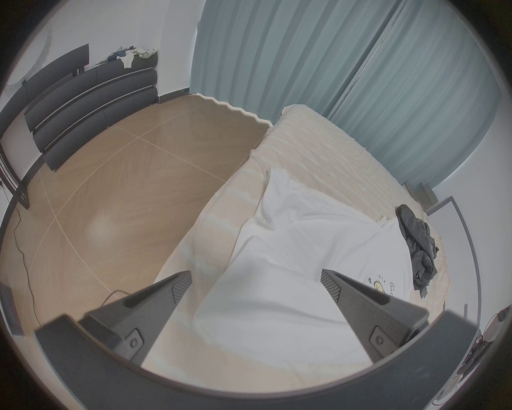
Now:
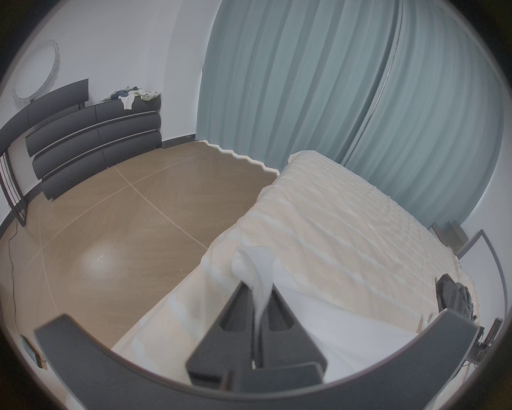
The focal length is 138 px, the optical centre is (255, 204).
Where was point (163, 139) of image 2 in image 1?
[159, 94]
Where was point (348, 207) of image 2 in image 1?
[327, 143]
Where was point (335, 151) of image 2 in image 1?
[322, 107]
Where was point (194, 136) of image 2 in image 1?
[187, 90]
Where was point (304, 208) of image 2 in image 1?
[299, 138]
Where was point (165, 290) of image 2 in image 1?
[193, 211]
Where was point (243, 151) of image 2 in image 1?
[238, 103]
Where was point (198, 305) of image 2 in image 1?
[258, 168]
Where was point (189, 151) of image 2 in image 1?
[185, 104]
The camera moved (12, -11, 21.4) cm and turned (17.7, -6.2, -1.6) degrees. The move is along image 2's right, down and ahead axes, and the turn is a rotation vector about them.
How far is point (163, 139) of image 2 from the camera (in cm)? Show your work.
Match in image 1: (159, 94)
Lens distortion: too large to triangulate
Estimated depth ≈ 122.0 cm
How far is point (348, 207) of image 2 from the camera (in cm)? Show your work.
Match in image 1: (327, 143)
Lens distortion: too large to triangulate
Estimated depth ≈ 41.2 cm
